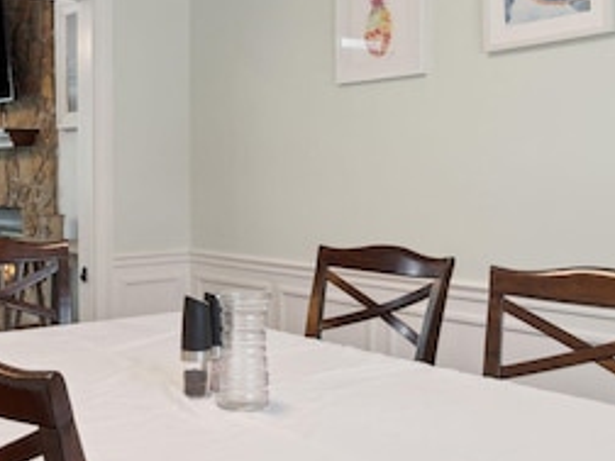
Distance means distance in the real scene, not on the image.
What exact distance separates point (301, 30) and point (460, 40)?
0.83 m

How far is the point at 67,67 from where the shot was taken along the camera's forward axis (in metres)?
4.49

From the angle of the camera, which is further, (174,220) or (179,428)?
(174,220)

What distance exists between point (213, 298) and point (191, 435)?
36 centimetres

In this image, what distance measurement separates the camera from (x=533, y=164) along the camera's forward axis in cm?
264

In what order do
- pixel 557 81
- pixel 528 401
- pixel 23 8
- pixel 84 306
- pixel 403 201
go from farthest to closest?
pixel 23 8
pixel 84 306
pixel 403 201
pixel 557 81
pixel 528 401

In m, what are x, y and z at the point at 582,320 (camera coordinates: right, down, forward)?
(0.83, 0.27, 2.53)

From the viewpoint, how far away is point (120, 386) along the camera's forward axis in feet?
5.31

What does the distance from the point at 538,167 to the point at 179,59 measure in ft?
6.52

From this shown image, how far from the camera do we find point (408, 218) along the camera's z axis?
3.01 meters

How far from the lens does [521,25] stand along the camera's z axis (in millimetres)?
2621

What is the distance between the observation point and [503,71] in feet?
8.85

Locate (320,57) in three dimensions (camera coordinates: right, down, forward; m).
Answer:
(0.05, -0.73, 3.32)

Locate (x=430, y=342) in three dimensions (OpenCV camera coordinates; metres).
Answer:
(0.30, 0.28, 2.05)

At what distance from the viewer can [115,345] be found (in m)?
1.99

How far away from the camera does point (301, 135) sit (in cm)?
342

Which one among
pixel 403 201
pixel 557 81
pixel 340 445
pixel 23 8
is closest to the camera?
pixel 340 445

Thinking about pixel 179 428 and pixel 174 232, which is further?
pixel 174 232

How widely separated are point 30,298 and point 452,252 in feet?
8.87

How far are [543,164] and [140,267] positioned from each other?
6.55ft

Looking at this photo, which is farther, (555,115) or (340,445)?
(555,115)

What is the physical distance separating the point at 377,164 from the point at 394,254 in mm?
975

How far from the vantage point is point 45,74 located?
484cm
